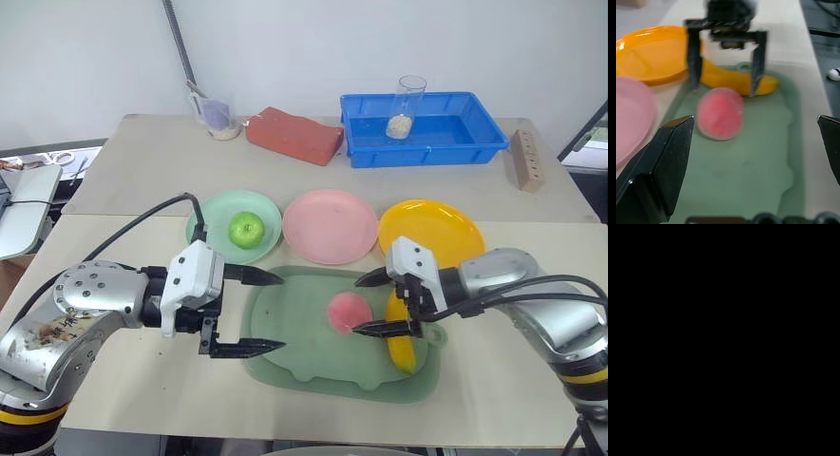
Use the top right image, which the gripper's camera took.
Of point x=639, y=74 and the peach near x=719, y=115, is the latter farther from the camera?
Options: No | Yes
No
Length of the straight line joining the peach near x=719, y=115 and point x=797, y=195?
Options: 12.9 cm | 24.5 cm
12.9 cm
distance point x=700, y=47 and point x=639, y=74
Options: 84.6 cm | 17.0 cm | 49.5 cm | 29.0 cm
17.0 cm
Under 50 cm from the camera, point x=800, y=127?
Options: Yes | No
Yes
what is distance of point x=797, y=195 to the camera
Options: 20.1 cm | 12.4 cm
20.1 cm
